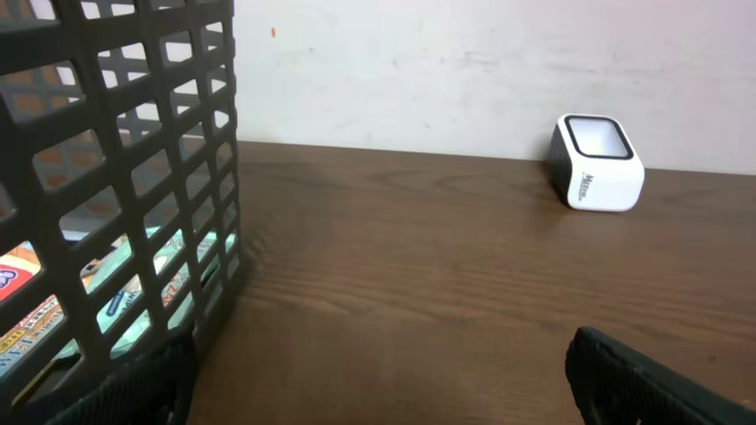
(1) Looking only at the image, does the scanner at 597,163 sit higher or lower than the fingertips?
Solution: higher
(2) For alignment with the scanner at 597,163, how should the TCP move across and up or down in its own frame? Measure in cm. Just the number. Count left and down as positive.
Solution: (-25, 7)
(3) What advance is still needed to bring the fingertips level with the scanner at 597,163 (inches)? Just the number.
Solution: 14
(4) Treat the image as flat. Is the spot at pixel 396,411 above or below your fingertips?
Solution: below
